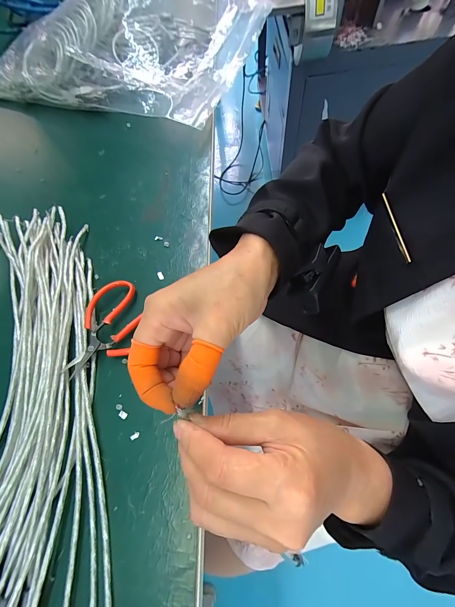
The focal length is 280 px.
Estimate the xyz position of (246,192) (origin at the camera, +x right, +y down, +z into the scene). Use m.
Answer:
(0.094, -0.547, 1.385)

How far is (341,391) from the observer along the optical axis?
0.384 metres

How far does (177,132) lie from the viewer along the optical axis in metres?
0.411

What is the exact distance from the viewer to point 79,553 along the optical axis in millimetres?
223

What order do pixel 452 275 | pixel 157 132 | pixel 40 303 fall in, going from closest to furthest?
pixel 452 275
pixel 40 303
pixel 157 132

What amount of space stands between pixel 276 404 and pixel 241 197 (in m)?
1.107

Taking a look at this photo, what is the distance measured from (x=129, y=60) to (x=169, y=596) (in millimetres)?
690

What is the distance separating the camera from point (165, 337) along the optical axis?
0.179m

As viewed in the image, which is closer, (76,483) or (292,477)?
(292,477)

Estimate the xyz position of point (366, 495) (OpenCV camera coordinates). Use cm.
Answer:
(9.2, 12.7, 18.4)

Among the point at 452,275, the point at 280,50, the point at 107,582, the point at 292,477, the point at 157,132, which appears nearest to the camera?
the point at 292,477

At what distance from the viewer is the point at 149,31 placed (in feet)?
1.637

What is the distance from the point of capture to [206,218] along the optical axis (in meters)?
0.364

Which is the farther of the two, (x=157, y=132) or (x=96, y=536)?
(x=157, y=132)

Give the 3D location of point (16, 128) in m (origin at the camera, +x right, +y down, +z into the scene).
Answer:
(-0.391, -0.322, 0.513)

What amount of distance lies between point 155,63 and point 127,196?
0.887ft

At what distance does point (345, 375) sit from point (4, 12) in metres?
1.011

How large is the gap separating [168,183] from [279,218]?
0.768 ft

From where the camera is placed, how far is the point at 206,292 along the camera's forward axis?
17.5 centimetres

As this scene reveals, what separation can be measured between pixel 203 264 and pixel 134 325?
4.21 inches

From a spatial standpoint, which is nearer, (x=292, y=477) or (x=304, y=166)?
(x=292, y=477)

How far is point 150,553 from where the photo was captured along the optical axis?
222mm

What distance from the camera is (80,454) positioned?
25.0 cm
